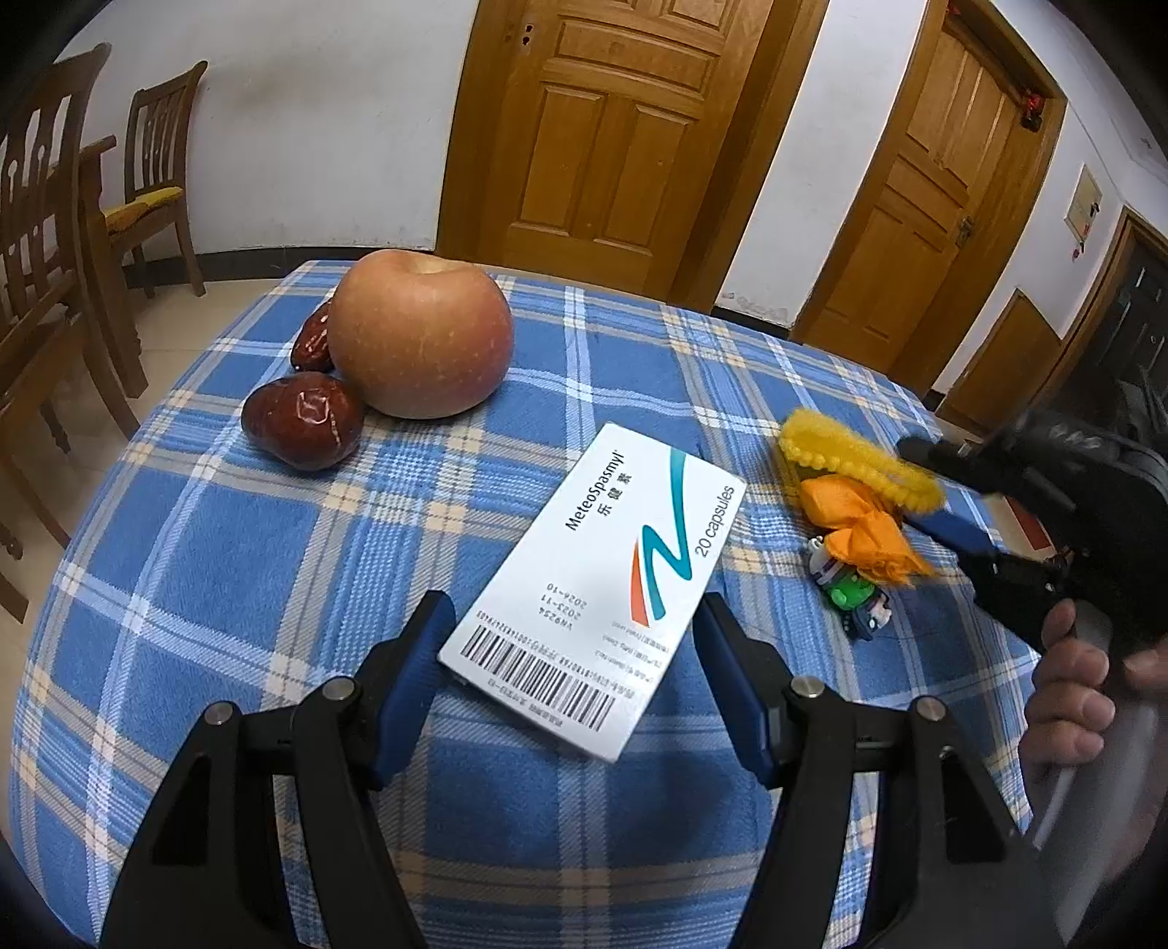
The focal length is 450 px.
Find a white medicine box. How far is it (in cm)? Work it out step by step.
Pixel: (606, 583)
Opposite edges: (522, 536), (687, 629)
Size in pixels = sqrt((687 - 522)^2 + (629 - 536)^2) = 189 px
Physical size: about 4.7 cm
Distance = focal length * physical size / size in pixels = 450 * 4.7 / 189 = 11.2 cm
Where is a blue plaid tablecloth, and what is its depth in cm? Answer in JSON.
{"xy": [218, 570], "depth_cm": 11.1}
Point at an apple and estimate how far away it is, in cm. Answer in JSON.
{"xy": [420, 335], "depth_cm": 13.9}
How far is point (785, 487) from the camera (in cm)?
19.7
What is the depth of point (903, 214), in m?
1.271
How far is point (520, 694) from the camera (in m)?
0.092
